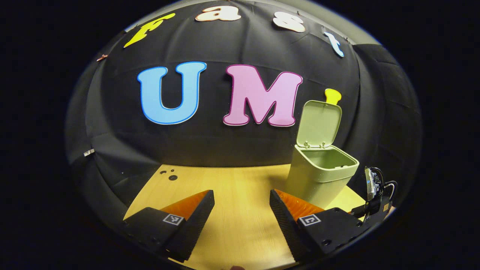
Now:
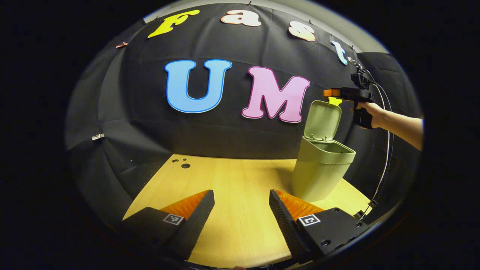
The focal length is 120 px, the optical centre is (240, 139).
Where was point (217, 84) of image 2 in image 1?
[191, 90]
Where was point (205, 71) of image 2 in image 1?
[177, 76]
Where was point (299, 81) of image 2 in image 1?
[289, 78]
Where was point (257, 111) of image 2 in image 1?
[240, 117]
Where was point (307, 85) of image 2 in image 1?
[299, 81]
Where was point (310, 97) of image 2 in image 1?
[303, 96]
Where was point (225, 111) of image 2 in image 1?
[205, 119]
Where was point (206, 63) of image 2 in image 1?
[178, 68]
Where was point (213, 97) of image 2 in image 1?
[190, 105]
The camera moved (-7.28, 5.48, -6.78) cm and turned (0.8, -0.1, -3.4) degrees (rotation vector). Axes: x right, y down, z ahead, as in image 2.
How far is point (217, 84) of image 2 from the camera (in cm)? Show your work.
Match in image 1: (191, 90)
Lens distortion: too large to triangulate
Estimated depth ≈ 49.1 cm
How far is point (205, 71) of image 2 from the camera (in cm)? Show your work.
Match in image 1: (177, 76)
Lens distortion: too large to triangulate
Estimated depth ≈ 45.4 cm
